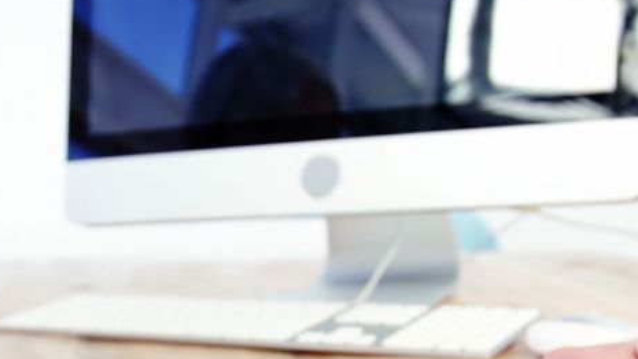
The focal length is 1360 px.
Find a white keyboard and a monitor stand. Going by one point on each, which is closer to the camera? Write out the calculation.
White keyboard: pixel (280, 325), depth ≈ 96.6 cm
Monitor stand: pixel (397, 248), depth ≈ 110.0 cm
Comparison: 96.6 < 110.0
Closer to the camera: white keyboard
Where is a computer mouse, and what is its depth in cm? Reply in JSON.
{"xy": [576, 332], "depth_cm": 87.7}
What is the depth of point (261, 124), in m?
1.079
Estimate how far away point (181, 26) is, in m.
1.124
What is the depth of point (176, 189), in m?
1.101
